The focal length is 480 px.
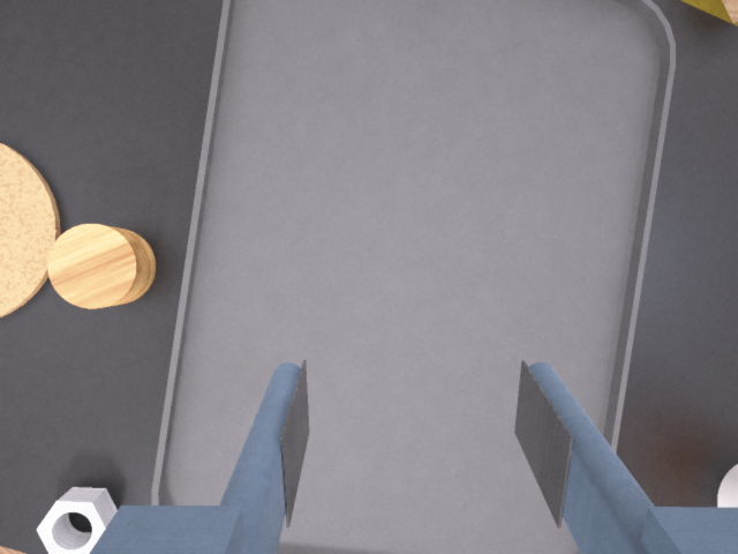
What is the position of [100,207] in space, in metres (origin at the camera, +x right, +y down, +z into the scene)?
(-0.123, -0.032, 0.220)

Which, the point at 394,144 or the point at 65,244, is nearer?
the point at 65,244

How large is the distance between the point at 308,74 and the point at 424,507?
215mm

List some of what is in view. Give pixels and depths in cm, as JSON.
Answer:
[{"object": "cylinder", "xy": [100, 266], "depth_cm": 19.8}, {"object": "tray", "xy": [415, 254], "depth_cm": 23.0}, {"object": "nut", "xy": [62, 529], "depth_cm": 21.5}]

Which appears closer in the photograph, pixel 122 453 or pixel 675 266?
pixel 122 453

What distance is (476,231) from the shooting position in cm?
23.2

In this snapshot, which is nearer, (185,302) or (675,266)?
(185,302)

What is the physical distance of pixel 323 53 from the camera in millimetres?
224

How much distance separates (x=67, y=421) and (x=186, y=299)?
81mm

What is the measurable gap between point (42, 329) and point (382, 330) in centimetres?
15.6

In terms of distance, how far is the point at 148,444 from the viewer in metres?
0.224

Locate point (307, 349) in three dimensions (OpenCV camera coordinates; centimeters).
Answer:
(-2.9, 3.4, 22.6)

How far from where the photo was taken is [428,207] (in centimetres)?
23.0

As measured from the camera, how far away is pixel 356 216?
0.227 metres

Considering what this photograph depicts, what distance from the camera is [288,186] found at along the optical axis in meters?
0.224

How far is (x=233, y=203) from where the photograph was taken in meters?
0.222

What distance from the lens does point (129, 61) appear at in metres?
0.219

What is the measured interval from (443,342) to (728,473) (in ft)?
0.552
